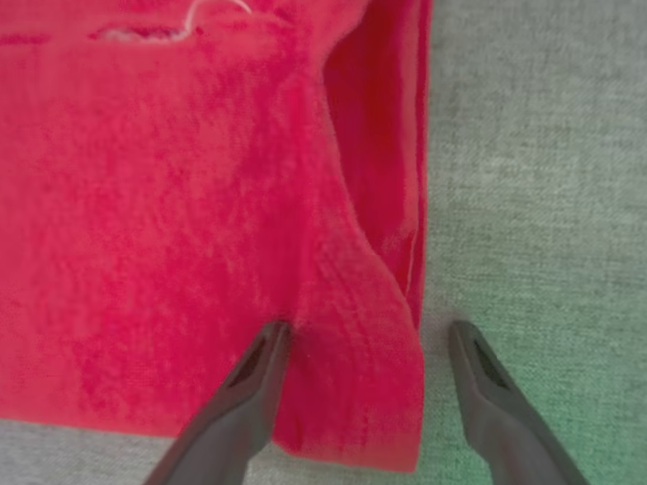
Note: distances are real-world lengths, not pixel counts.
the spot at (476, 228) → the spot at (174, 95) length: 3.0 inches
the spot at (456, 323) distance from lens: 3.5 inches
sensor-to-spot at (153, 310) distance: 4.1 inches
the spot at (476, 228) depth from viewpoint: 3.6 inches
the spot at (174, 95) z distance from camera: 4.0 inches
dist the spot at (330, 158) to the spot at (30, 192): 3.0 inches
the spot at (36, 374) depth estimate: 4.3 inches
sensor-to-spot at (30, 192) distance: 4.3 inches
